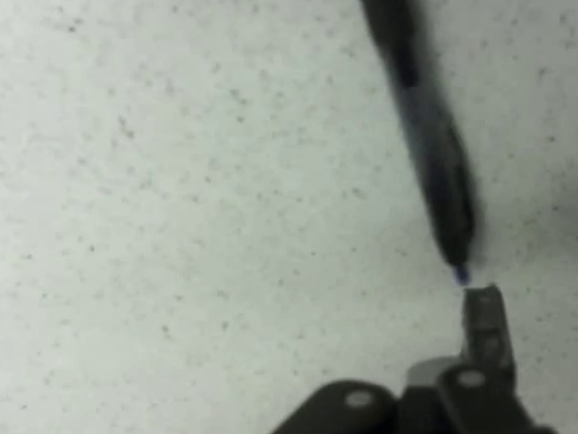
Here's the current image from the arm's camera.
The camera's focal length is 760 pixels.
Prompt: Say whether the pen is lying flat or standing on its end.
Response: The pen is lying flat on the surface.

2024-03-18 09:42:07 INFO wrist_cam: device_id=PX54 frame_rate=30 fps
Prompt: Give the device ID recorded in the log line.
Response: PX54

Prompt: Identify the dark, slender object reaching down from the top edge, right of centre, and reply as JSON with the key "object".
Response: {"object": "pen"}

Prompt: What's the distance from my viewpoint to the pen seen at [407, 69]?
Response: 199 mm

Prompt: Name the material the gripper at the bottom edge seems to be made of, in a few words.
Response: Probably black plastic or metal

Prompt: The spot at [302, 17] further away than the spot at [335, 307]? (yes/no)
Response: No

